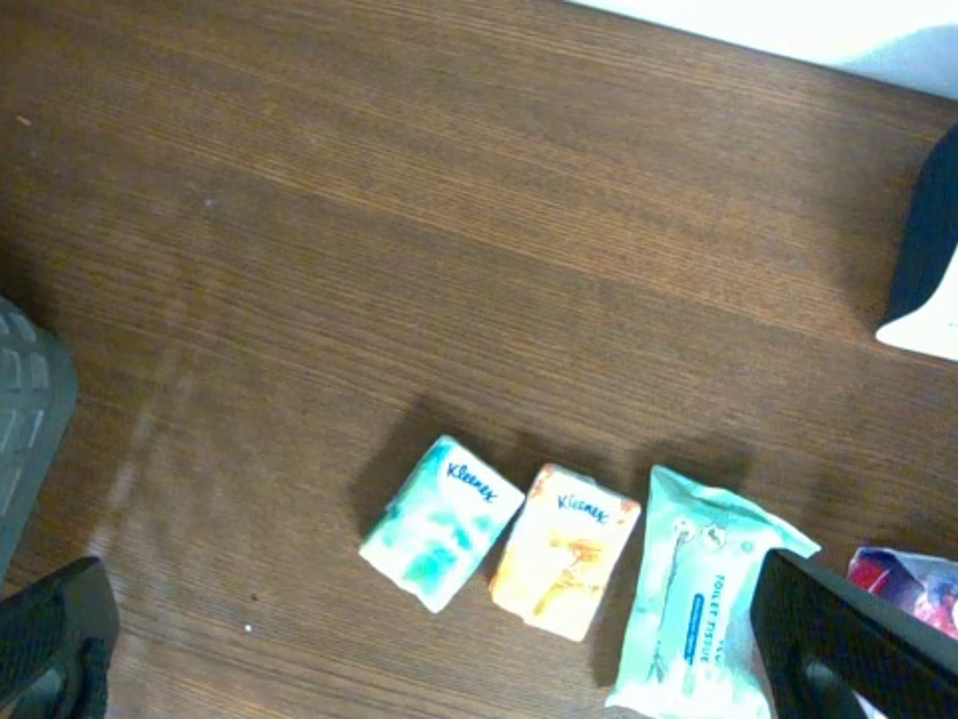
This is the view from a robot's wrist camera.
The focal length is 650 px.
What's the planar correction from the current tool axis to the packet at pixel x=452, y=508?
0.6 cm right, then 13.9 cm down

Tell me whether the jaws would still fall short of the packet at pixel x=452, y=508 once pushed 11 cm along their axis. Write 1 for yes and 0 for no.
1

